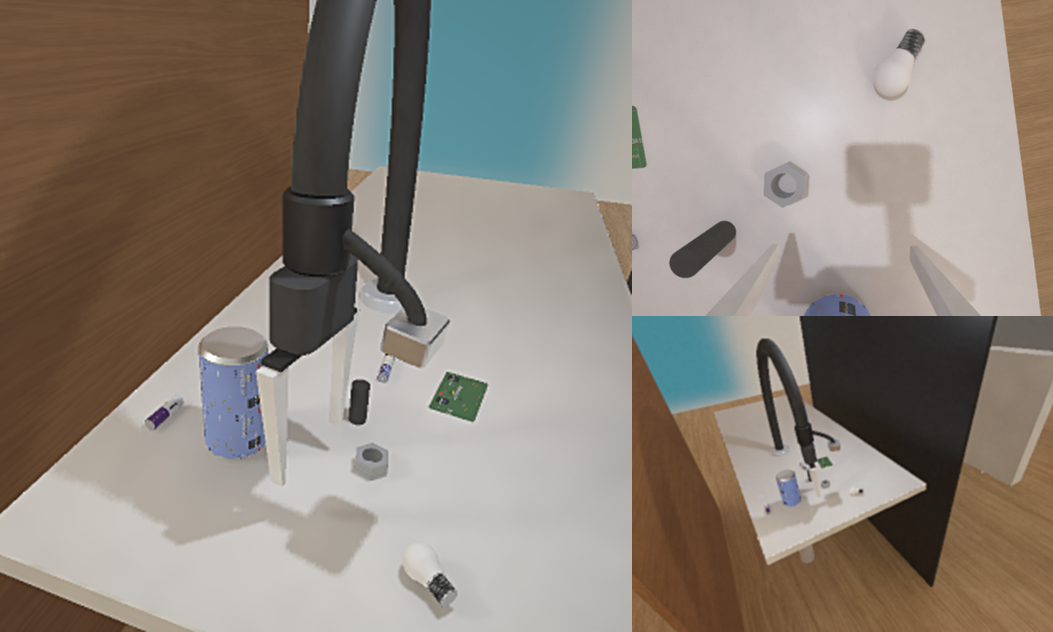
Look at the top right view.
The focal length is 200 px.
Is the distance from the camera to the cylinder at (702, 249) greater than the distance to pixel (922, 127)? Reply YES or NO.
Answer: NO
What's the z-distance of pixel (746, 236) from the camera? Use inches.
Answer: 7.3
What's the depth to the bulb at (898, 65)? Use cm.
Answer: 14.5
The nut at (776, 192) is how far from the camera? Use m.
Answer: 0.172
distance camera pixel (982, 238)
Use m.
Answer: 0.188
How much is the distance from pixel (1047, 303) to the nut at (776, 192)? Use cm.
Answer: 168.6
